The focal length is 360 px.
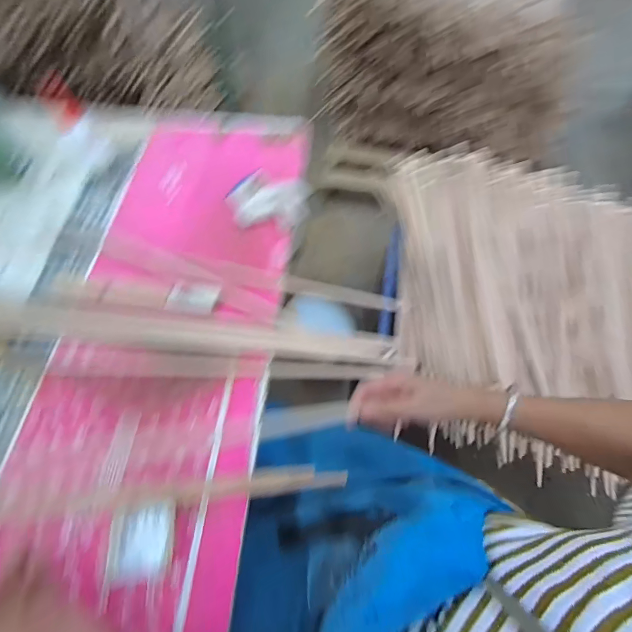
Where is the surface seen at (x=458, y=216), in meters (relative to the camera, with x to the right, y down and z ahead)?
(0.366, -0.258, 0.919)

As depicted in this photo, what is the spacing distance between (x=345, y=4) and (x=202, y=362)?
1245mm

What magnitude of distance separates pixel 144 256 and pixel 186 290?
0.358 feet

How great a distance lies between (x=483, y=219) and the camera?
90.2 cm

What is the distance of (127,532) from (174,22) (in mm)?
1476

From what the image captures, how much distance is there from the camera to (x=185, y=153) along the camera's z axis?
750 mm

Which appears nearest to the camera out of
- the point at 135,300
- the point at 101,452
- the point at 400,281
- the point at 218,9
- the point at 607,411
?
the point at 607,411

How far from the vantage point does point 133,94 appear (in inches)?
44.19

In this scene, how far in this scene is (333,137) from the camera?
1499 mm

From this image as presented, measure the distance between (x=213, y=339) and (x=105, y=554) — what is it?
1.010 feet

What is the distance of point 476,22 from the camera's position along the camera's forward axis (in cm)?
111.3

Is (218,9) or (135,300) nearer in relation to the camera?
(135,300)

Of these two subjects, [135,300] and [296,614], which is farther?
[135,300]

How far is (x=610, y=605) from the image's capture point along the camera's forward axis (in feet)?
0.635

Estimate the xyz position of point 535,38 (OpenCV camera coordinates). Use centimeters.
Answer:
(70.3, -89.3, 112.9)

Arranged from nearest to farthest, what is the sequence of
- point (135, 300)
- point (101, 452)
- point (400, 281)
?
point (101, 452) < point (135, 300) < point (400, 281)

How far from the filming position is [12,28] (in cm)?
90.8

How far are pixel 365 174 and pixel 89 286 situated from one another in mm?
1126

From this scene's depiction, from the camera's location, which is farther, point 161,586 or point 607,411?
point 161,586

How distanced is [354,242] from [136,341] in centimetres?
89.7

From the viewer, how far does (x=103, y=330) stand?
0.570 meters

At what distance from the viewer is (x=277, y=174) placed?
723 millimetres

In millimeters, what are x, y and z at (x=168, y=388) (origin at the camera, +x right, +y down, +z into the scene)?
(-224, 108, 540)
